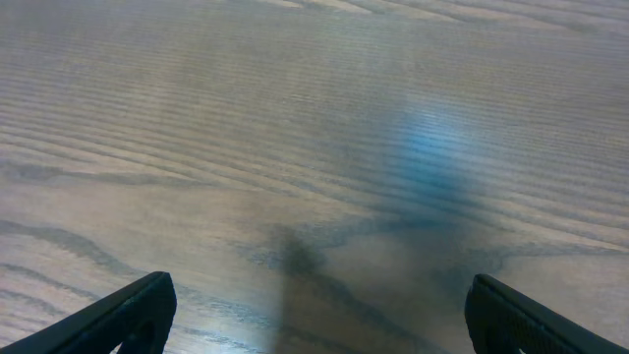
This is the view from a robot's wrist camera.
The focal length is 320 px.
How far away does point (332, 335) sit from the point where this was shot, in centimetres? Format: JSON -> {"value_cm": 17}
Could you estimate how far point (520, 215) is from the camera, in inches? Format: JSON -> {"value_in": 8}
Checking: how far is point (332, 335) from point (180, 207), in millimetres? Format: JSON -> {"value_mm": 122}
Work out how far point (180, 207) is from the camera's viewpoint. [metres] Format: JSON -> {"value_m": 0.21}
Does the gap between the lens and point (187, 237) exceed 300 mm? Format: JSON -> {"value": false}
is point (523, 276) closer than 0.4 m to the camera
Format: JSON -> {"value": true}
